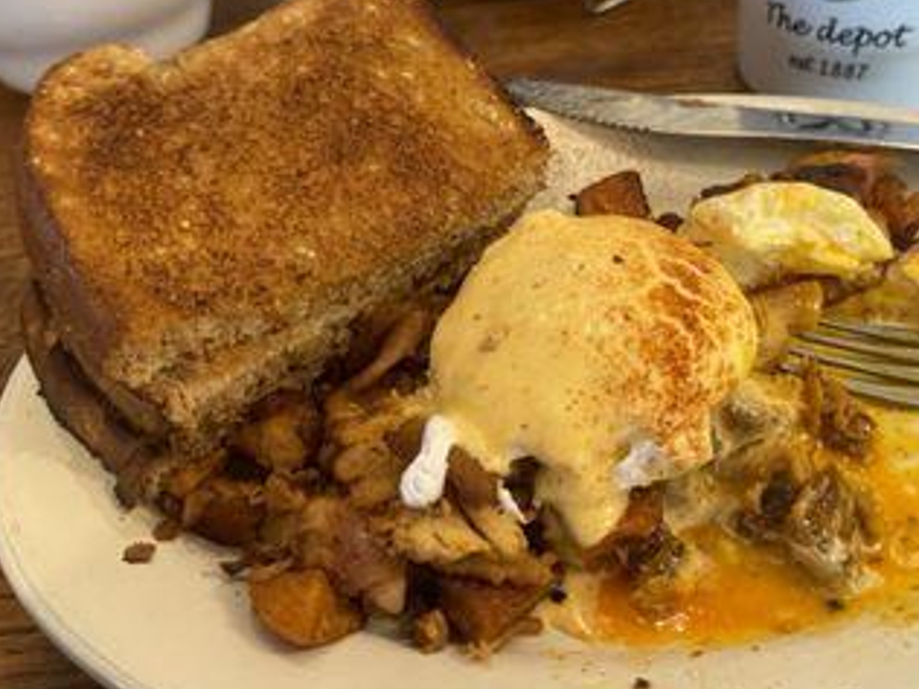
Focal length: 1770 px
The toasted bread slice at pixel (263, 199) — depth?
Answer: The depth is 38.0 cm.
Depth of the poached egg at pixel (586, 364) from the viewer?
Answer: 34.2 cm or so.
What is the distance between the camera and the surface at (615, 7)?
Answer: It's 53.6 cm away.
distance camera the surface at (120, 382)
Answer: Roughly 35.3 cm from the viewpoint.
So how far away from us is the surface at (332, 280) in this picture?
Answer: Around 37.2 cm.
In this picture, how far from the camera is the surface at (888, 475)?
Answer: Close to 36.2 cm.
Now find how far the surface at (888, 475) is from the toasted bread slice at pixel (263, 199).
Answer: Estimated: 14.3 cm.
